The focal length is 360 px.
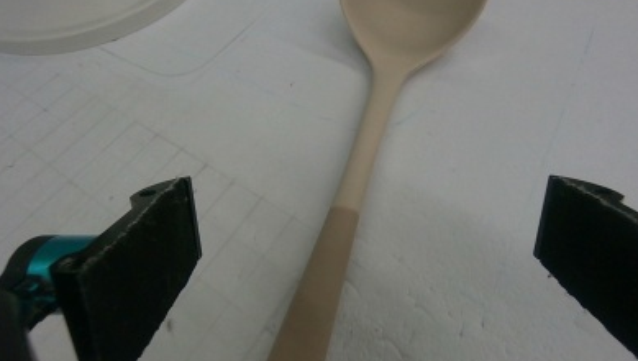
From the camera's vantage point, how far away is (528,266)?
0.16m

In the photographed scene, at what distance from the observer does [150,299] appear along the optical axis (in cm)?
7.3

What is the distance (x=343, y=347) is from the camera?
0.14 meters

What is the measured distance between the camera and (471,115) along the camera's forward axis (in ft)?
0.65

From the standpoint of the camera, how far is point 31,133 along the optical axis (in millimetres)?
210

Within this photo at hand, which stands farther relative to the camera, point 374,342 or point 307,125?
point 307,125

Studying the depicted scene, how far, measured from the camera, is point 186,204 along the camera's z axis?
9.0 centimetres

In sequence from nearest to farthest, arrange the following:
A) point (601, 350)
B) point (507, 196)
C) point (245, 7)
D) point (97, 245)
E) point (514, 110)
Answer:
point (97, 245)
point (601, 350)
point (507, 196)
point (514, 110)
point (245, 7)

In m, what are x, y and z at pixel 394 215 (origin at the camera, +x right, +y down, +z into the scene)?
(0.037, 0.017, 0.172)

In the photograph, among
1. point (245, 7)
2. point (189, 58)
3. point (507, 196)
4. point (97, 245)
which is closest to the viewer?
point (97, 245)

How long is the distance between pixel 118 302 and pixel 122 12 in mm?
245

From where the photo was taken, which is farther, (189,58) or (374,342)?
(189,58)

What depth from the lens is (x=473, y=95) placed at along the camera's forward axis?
20.4 centimetres

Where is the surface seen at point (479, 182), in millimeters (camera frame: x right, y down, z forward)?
(81, 1, 178)

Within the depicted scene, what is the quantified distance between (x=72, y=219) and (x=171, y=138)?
0.205 feet

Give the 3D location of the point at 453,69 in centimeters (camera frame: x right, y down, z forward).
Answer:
(8.2, -6.8, 21.4)

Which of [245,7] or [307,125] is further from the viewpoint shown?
[245,7]

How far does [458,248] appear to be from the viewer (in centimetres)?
16.2

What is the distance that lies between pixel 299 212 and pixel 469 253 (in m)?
0.08

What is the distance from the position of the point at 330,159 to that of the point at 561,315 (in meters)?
0.12

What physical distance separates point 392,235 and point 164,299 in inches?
4.41

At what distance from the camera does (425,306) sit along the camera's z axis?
0.496ft

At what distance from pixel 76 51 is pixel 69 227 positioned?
0.14m
